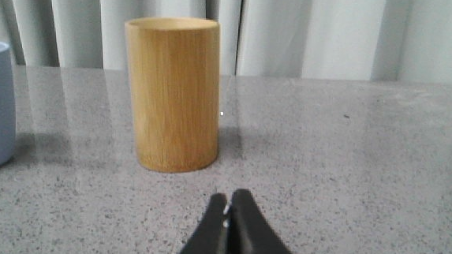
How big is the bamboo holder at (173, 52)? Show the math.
Physical size ≈ 14.5 cm
Edge pixels: (172, 18), (172, 171)
Size in the image = 171 − 18 = 153 px
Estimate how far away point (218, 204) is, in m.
0.10
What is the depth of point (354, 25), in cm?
65.4
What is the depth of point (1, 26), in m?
0.70
